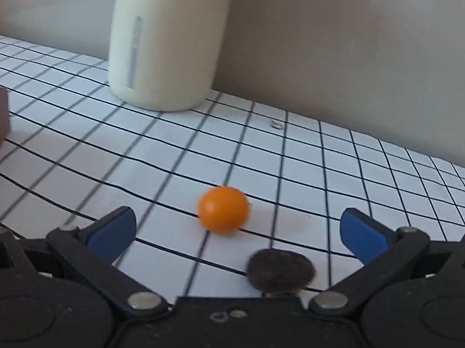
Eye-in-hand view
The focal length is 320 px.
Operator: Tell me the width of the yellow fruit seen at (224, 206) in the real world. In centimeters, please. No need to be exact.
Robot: The width of the yellow fruit seen at (224, 206) is 4 centimeters.
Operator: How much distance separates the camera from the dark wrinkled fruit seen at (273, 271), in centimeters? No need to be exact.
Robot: The dark wrinkled fruit seen at (273, 271) lies at roughly 18 centimeters from the camera.
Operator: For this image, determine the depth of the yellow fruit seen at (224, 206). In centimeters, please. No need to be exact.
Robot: The estimated depth of the yellow fruit seen at (224, 206) from the camera is 21 centimeters.
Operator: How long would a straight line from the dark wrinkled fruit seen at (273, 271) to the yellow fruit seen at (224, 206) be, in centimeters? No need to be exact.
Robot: The distance separating the dark wrinkled fruit seen at (273, 271) and the yellow fruit seen at (224, 206) is roughly 6 centimeters.
